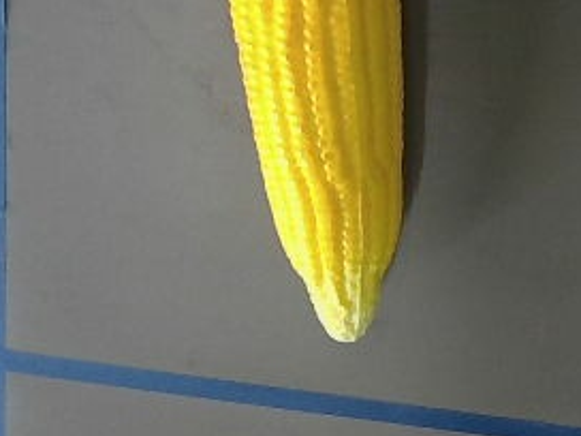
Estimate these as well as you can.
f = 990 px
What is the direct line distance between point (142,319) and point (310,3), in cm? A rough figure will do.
I get 16 centimetres.

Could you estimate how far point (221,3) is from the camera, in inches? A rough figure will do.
Its depth is about 13 inches.

